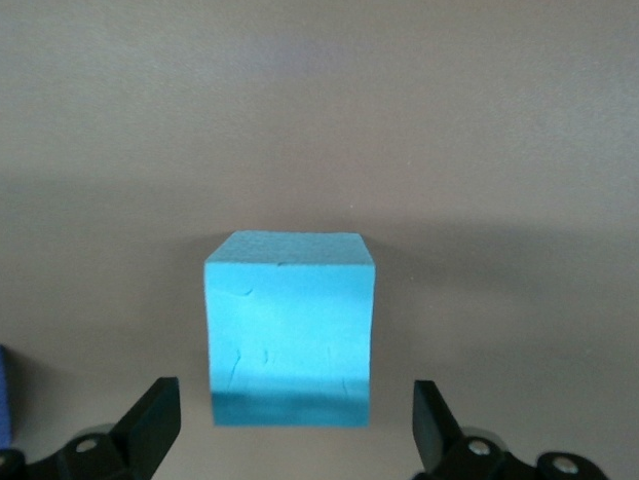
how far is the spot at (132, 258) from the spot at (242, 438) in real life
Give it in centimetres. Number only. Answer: 11.0
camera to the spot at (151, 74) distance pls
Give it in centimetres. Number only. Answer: 17.4
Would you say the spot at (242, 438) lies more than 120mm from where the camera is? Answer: yes
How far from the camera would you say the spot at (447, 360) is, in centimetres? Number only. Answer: 20.1
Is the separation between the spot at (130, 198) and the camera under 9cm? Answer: no
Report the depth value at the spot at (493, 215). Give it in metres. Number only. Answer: 0.186
